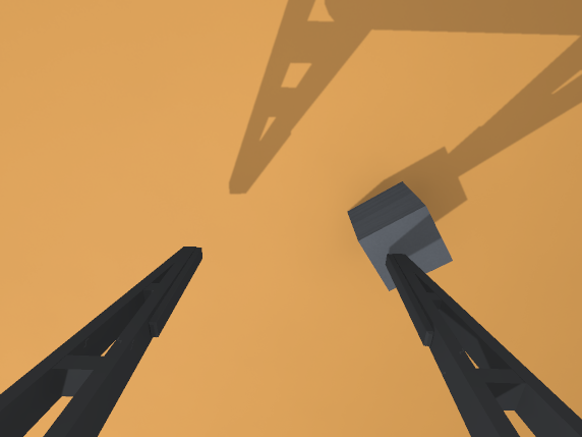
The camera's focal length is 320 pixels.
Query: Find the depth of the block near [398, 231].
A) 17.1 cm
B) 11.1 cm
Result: B
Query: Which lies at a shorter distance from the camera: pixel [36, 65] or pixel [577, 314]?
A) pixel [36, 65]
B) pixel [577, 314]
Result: A
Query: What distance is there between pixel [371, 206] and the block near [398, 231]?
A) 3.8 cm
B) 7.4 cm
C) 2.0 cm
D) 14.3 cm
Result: C
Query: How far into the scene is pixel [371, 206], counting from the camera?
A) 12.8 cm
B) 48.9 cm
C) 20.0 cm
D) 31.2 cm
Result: A
